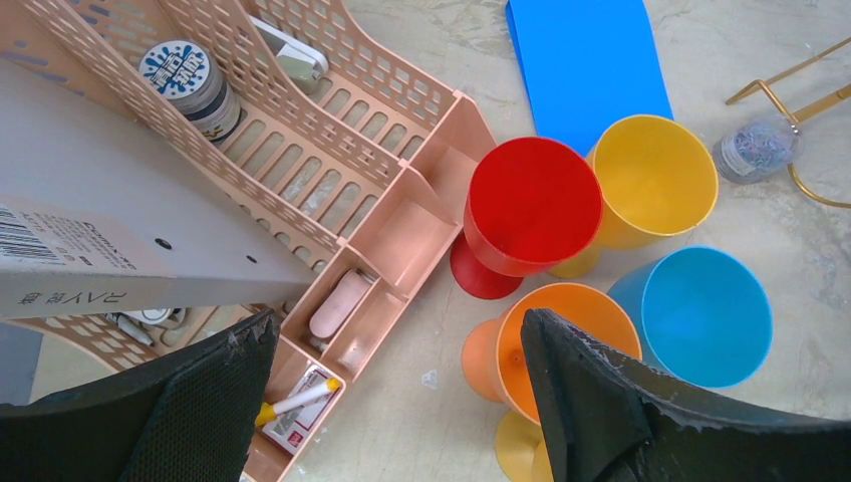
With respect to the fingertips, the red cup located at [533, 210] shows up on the right side of the frame.
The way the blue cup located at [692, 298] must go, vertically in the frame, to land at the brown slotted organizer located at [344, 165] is up.
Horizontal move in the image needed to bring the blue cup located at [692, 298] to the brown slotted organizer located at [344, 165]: left.
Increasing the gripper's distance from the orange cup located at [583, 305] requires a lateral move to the left.
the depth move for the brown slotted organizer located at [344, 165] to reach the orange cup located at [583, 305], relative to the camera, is closer
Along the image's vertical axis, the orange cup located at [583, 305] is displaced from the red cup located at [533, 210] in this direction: down.
